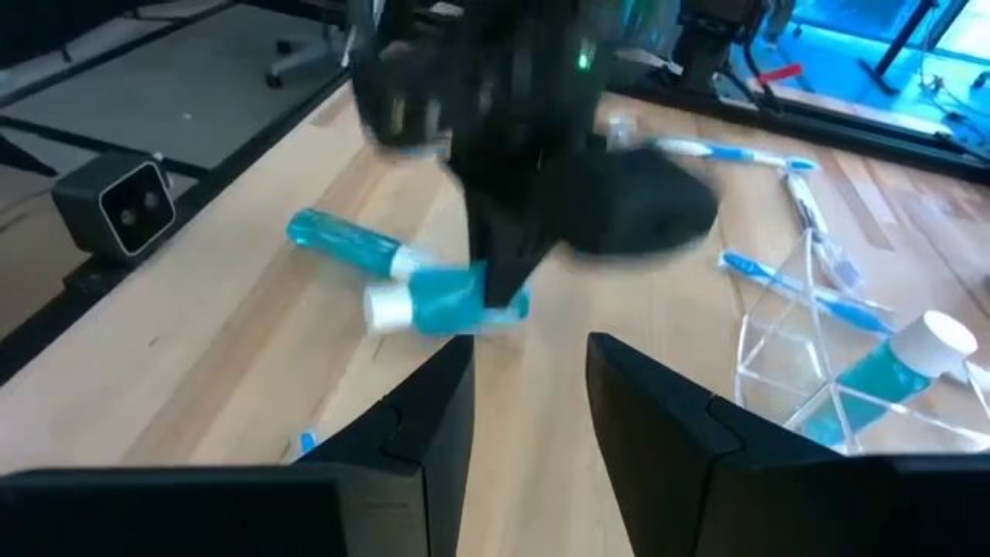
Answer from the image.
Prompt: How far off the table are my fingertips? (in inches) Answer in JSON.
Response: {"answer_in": 5.7}

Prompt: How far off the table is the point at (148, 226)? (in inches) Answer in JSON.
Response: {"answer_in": 0.8}

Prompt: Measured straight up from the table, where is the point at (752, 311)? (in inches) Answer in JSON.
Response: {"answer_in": 0.0}

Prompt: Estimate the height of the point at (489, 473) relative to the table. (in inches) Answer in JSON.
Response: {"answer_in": 0.0}

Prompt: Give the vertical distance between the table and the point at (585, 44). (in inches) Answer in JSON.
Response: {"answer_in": 6.6}

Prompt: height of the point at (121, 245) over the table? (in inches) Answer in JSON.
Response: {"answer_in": 0.9}

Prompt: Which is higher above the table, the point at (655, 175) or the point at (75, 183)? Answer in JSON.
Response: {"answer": "point at (655, 175)"}

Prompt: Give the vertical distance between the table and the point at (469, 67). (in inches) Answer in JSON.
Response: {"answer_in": 6.2}

